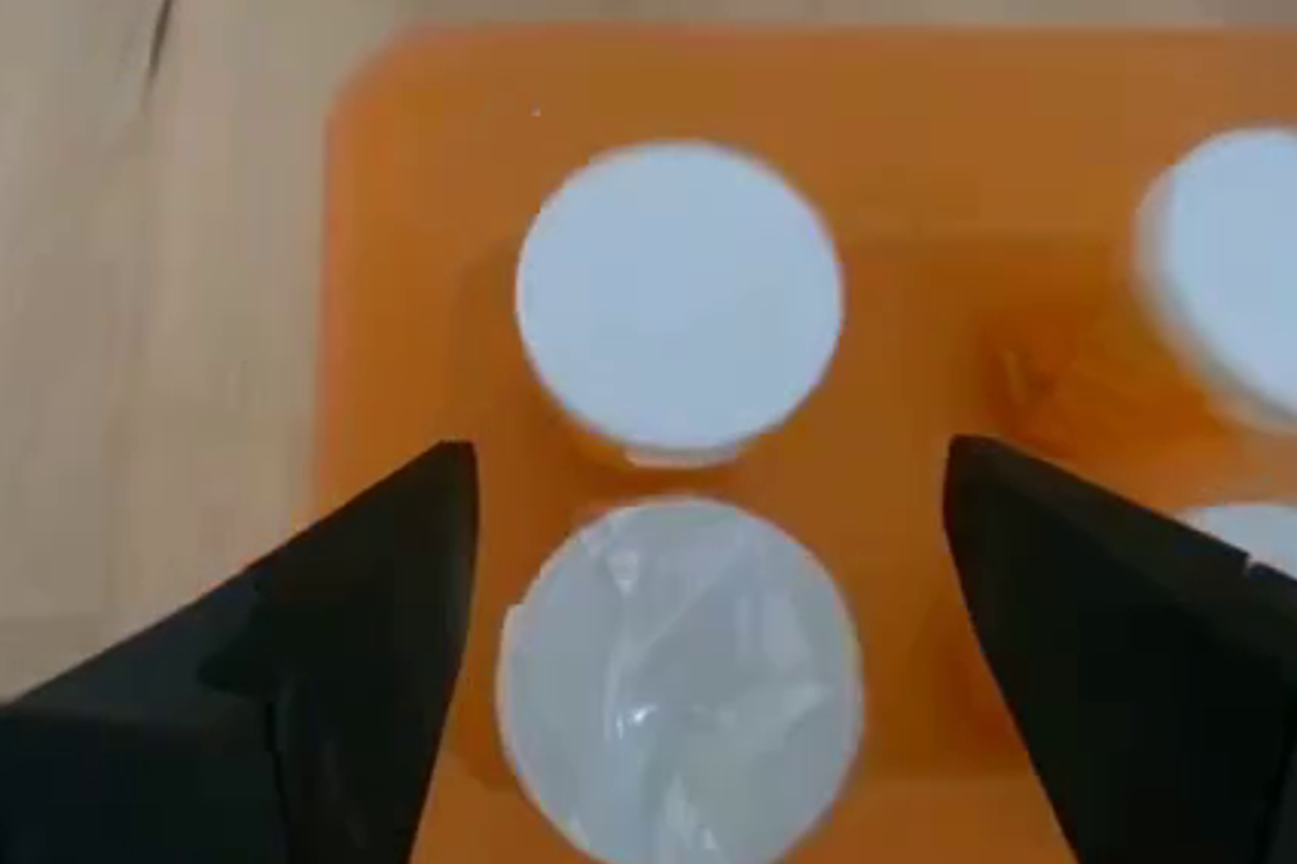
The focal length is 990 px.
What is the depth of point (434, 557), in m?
0.086
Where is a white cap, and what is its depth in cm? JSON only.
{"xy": [682, 657], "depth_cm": 11.6}
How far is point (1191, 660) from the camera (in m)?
0.070
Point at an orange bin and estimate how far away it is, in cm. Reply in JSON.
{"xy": [975, 141], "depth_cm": 21.5}
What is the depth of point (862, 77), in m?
0.219
